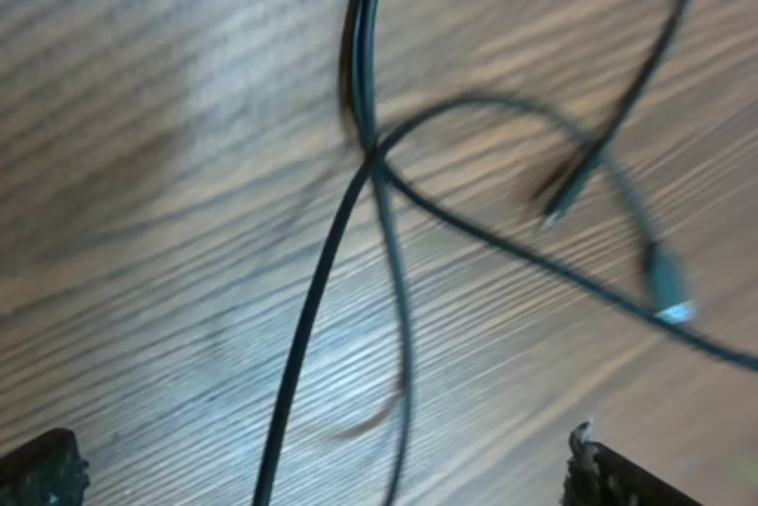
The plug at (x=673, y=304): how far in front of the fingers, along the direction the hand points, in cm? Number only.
17.3
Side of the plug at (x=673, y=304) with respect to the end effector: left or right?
right
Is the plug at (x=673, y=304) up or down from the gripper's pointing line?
down
